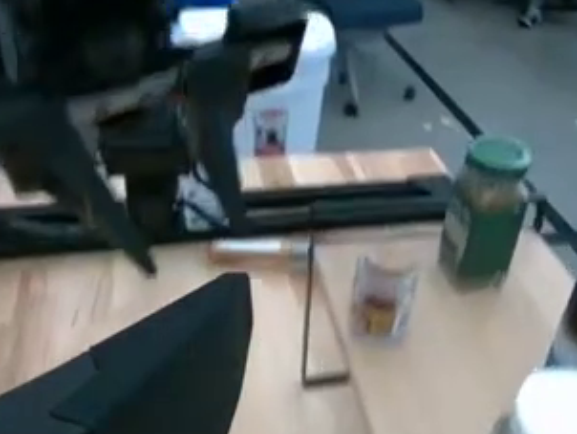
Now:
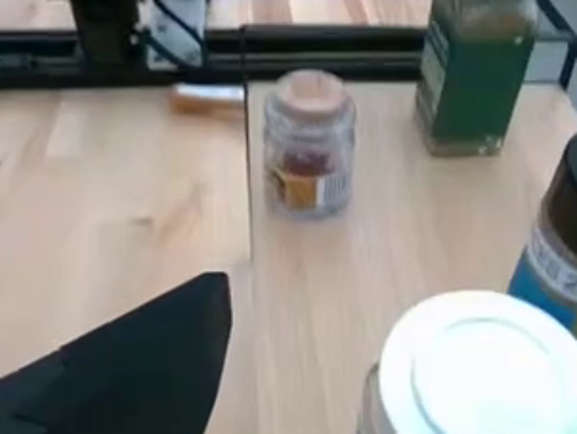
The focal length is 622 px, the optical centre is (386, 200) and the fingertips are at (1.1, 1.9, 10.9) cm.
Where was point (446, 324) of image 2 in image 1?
[546, 388]
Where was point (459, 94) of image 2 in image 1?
[479, 248]
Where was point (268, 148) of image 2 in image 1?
[355, 295]
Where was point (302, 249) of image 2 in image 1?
[387, 369]
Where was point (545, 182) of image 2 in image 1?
[552, 304]
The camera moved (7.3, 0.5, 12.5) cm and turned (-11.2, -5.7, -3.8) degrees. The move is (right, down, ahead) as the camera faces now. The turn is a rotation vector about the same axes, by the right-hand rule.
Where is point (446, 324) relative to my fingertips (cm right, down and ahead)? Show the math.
In image 1: (546, 388)
Lens distortion: small
With the camera's turn undone = (546, 388) rotated by (11.2, 5.7, 3.8) degrees = (597, 277)
Disparity in x = 597 - 446 = 151 px
Pixels from centre = 597 - 386 = 211 px
Depth = (focal length · move right - pixels from centre · move ahead) / disparity = (622 · 7.3 - 211 · 12.5) / 151 = (4540.6 - 2637.5) / 151 = 1903.1 / 151 = 12.6 cm
Right of the camera = (x - centre x) · depth / focal length = (446 - 386) · 12.6 / 622 = 1.2 cm
Down from the camera = (y - centre y) · depth / focal length = (324 - 200) · 12.6 / 622 = 2.5 cm
From the fingertips = (right, down, depth) - fingertips = (1.2, 2.5, 12.6) - (1.1, 1.9, 10.9) = (0.1, 0.6, 1.7) cm
Between the fingers? maybe
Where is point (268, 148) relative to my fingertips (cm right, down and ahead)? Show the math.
In image 1: (355, 295)
Lens distortion: small
With the camera's turn undone = (355, 295) rotated by (11.2, 5.7, 3.8) degrees = (415, 172)
Disparity in x = 415 - 268 = 147 px
Pixels from centre = 415 - 386 = 29 px
Depth = (focal length · move right - pixels from centre · move ahead) / disparity = (622 · 7.3 - 29 · 12.5) / 147 = (4540.6 - 362.5) / 147 = 4178.1 / 147 = 28.4 cm
Right of the camera = (x - centre x) · depth / focal length = (268 - 386) · 28.4 / 622 = -5.4 cm
Down from the camera = (y - centre y) · depth / focal length = (148 - 200) · 28.4 / 622 = -2.4 cm
From the fingertips = (right, down, depth) - fingertips = (-5.4, -2.4, 28.4) - (1.1, 1.9, 10.9) = (-6.5, -4.3, 17.5) cm
Between the fingers? no
